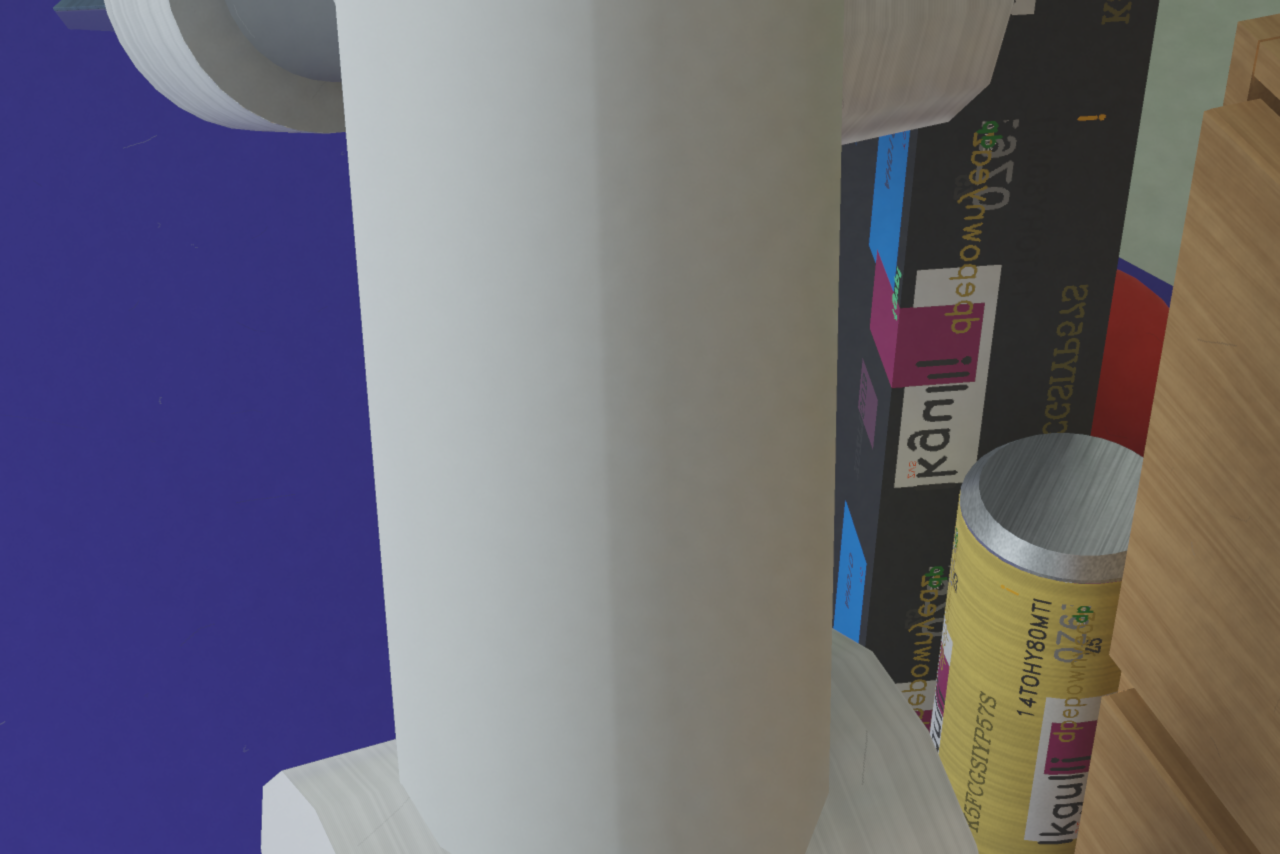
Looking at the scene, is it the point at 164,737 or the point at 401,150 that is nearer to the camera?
the point at 401,150

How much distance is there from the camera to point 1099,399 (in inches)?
33.17

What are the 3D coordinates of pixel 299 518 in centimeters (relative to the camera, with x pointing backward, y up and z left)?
(-86.4, -2.8, 10.2)

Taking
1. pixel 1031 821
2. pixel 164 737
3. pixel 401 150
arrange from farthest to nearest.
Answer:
1. pixel 164 737
2. pixel 1031 821
3. pixel 401 150

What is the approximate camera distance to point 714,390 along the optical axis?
1.370 ft

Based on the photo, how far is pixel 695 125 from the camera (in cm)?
39.4

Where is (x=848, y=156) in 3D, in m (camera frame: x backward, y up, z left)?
(-0.728, 0.068, -0.053)

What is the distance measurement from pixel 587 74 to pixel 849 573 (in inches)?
15.47

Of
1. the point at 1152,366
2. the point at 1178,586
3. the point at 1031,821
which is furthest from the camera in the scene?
the point at 1152,366

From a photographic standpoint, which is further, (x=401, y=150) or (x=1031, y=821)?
(x=1031, y=821)

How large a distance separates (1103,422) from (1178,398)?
0.979 ft

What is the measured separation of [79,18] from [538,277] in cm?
43.6

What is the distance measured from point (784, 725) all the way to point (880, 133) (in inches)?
6.08

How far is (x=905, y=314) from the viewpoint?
2.249 feet

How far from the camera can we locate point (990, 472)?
678 millimetres

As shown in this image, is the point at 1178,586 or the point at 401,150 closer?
the point at 401,150

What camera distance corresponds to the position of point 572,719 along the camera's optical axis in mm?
446

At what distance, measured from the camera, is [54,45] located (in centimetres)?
107.4

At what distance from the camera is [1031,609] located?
2.175 ft

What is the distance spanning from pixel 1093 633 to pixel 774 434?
9.97 inches

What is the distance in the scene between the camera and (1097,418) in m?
0.844

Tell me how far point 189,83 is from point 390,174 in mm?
281

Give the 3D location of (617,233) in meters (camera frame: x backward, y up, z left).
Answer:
(-0.400, 0.027, 0.003)
